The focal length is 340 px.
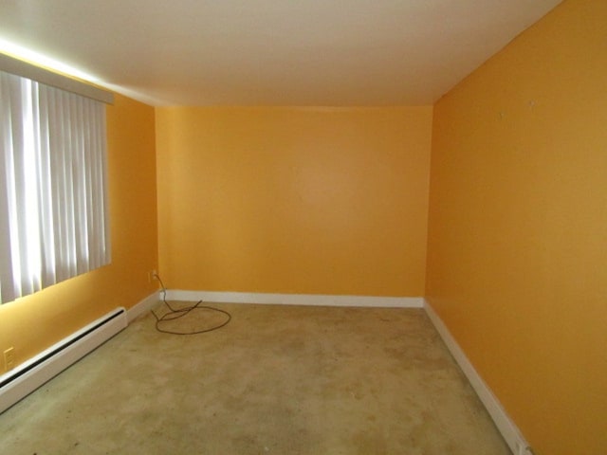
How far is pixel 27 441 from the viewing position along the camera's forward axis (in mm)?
1865

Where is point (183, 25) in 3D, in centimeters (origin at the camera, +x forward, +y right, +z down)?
(177, -62, -104)

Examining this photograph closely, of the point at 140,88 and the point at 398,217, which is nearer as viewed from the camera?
the point at 140,88

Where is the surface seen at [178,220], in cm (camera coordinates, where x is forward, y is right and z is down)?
(404, -146, -8)

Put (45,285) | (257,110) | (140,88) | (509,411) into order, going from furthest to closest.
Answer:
(257,110) > (140,88) > (45,285) > (509,411)

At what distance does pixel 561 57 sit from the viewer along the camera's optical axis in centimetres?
151

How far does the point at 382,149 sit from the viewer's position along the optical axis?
12.4 ft

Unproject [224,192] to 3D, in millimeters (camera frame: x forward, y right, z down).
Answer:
(3969, -913, -399)

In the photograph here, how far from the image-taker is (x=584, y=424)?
133 centimetres

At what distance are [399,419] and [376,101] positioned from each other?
282 cm

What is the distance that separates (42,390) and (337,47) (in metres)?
2.94

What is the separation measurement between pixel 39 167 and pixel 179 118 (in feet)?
6.11

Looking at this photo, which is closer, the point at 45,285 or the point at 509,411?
the point at 509,411

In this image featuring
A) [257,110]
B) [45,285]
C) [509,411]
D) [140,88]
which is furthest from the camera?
[257,110]

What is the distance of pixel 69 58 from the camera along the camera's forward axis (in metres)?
2.32

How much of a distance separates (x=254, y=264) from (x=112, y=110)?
2103 mm

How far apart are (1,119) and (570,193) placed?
294 centimetres

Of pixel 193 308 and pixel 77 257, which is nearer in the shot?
pixel 77 257

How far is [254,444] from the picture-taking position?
187cm

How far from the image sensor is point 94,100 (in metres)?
2.82

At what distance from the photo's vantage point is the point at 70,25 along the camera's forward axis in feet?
5.88

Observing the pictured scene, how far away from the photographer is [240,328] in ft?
11.1

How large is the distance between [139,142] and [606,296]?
12.6 feet
